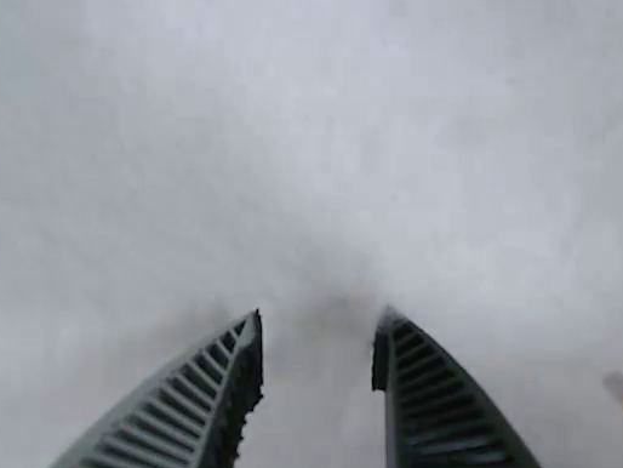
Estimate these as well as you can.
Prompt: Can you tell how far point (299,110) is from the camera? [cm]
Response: 10.3 centimeters

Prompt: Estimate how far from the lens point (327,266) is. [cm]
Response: 11.0 centimeters

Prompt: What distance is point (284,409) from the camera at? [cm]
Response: 11.7 centimeters

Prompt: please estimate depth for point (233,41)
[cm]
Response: 9.9 centimeters

